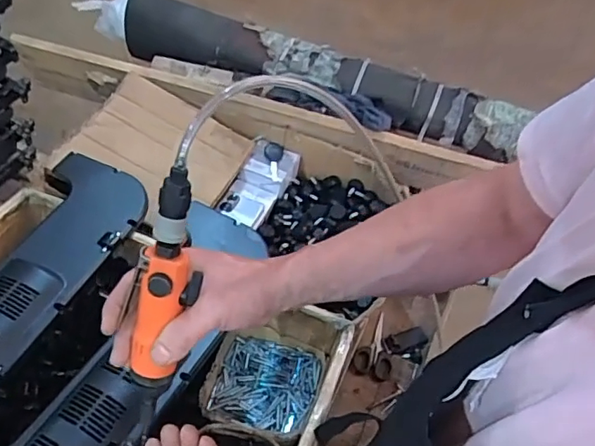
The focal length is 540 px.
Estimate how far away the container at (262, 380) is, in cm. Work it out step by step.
Opposite edges: (210, 369), (316, 398)
Physical size across the line of sight ≈ 15.6 cm
Apparent size = √((316 - 210)² + (398 - 369)²) = 110 px
Distance from the camera = focal length · physical size / apparent size = 540 · 15.6 / 110 = 76.6 cm
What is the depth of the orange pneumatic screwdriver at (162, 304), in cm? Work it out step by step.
Opposite edges: (181, 162), (142, 440)
Physical size across the line of sight ≈ 23.7 cm
Apparent size = √((181 - 142)² + (440 - 162)²) = 281 px
Distance from the camera = focal length · physical size / apparent size = 540 · 23.7 / 281 = 45.5 cm
